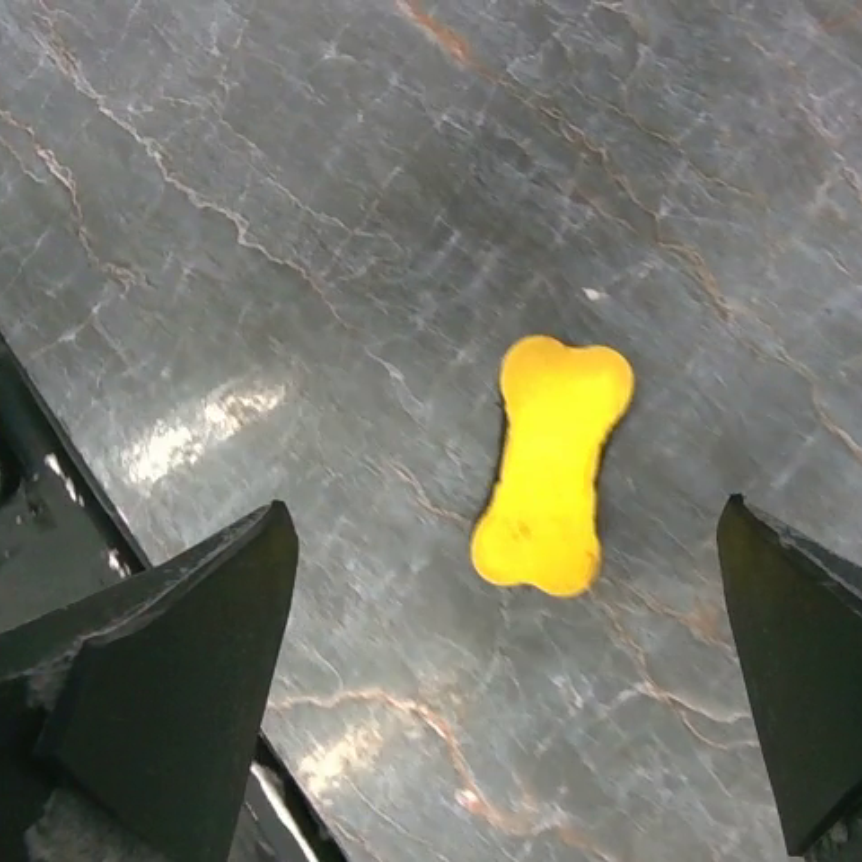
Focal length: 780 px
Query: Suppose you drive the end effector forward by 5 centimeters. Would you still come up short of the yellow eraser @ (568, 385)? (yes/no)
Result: Yes.
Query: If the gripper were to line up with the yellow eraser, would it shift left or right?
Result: Right.
